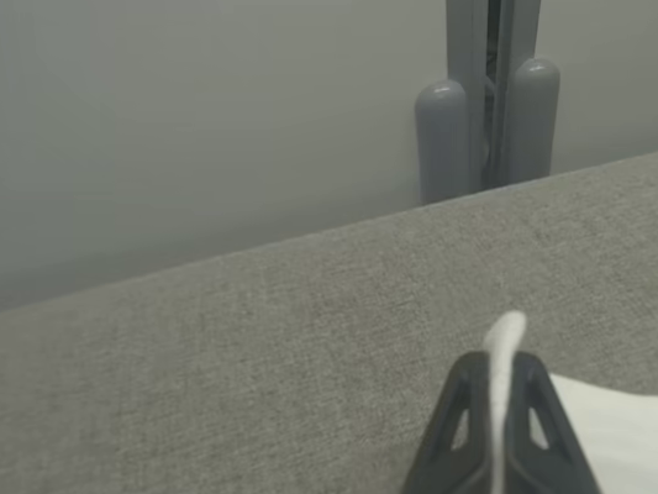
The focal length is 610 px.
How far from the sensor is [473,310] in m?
0.161

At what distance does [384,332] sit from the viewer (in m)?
0.162

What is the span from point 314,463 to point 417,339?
0.136 ft

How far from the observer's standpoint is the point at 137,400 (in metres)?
0.161

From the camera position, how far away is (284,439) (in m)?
0.144

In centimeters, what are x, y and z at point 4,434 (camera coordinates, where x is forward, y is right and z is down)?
(16.0, -7.3, 4.4)

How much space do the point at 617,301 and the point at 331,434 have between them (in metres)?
0.085

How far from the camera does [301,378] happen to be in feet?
0.512

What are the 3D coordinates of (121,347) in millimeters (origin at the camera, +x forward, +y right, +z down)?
(175, -52, 27)

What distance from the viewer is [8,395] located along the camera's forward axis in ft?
0.555

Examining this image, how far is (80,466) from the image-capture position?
0.491 ft

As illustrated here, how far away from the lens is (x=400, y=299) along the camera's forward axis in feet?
0.556

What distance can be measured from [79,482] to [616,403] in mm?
124

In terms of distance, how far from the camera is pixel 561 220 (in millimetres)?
184

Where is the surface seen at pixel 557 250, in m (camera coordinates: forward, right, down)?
(0.173, 0.068, 0.000)

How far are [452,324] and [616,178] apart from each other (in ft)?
0.291
